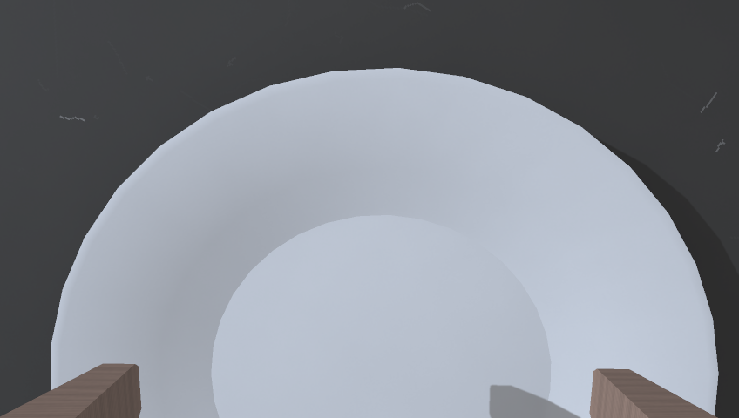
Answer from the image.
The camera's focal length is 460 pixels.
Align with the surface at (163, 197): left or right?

Left, no doubt.

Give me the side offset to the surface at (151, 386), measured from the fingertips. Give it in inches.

Roughly 3.0 in to the left.

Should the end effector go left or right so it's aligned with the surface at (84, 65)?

From what I can see, left.

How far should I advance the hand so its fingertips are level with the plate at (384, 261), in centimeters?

Approximately 6.8 cm.

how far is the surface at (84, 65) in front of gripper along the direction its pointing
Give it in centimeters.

It's 7.2 cm.

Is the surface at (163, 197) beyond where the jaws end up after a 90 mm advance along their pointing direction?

no

